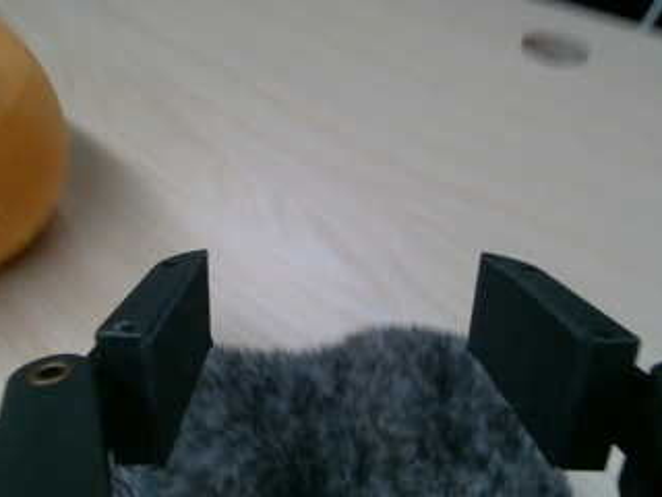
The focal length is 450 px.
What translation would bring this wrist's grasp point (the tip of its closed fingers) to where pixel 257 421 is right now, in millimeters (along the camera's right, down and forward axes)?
(-21, 41, 10)

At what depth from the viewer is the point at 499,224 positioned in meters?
0.222

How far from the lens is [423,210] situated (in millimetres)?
224

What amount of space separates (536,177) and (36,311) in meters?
0.247

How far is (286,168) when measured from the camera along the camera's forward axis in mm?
236

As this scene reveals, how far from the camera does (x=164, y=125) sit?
0.253m

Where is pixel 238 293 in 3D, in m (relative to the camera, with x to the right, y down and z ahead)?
(-0.038, 0.018, 0.184)

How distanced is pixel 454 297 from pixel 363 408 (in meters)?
0.076

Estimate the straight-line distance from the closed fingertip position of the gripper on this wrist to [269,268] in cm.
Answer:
8.5

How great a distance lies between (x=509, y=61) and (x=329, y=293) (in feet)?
0.806

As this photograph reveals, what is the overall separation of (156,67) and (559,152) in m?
0.257

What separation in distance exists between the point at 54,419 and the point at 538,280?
0.269ft

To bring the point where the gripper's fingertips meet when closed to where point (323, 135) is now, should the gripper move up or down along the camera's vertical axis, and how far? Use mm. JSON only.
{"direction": "up", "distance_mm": 71}

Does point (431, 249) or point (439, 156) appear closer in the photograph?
point (431, 249)

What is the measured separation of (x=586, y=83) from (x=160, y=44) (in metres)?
0.297

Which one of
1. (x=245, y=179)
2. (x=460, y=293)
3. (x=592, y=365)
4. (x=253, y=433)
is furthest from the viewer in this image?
(x=245, y=179)

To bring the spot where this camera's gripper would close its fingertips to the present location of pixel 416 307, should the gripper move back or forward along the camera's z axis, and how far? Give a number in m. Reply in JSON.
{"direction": "forward", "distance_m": 0.074}

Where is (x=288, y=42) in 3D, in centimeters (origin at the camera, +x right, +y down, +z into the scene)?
(-3.2, -15.1, 32.8)

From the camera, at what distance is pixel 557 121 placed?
285mm

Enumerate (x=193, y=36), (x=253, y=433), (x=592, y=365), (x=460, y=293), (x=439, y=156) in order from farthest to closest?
(x=193, y=36) > (x=439, y=156) > (x=460, y=293) > (x=253, y=433) > (x=592, y=365)

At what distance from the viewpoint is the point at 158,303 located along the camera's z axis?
0.074m

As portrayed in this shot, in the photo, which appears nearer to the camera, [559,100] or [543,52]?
[559,100]

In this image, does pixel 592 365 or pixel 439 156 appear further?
pixel 439 156

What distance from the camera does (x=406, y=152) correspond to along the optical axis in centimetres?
25.3

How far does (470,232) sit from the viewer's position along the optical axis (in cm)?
21.7

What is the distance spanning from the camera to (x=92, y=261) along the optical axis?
18.7 cm

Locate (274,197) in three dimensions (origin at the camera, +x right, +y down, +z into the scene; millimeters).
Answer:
(-29, -25, 221)
